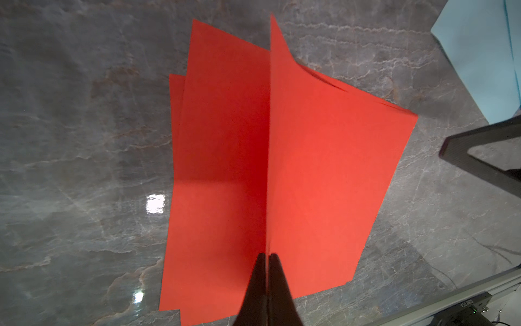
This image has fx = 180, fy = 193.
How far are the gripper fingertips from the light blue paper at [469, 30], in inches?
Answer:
9.4
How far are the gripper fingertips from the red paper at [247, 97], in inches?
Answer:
3.5
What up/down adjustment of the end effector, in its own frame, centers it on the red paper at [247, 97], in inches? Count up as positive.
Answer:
2.8
